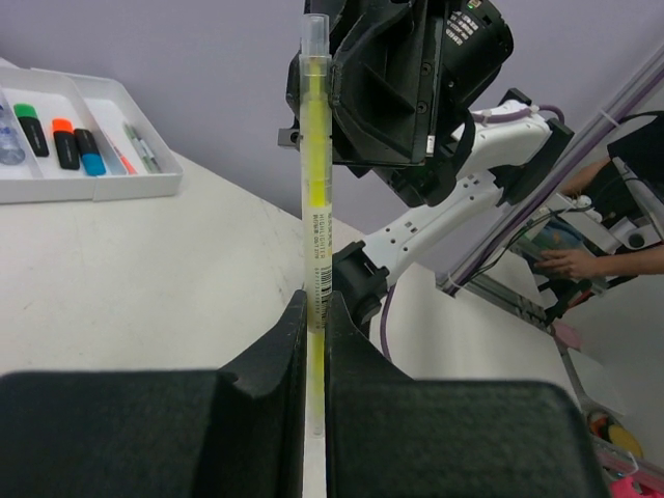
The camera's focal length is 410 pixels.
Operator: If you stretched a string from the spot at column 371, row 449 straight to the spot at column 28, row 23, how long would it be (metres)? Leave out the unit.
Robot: 0.943
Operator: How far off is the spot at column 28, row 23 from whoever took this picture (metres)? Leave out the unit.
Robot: 0.690
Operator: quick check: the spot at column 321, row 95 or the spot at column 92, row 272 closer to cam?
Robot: spot at column 321, row 95
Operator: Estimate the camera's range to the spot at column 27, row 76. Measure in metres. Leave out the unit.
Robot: 0.631
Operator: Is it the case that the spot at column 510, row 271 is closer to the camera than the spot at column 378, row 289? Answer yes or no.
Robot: no
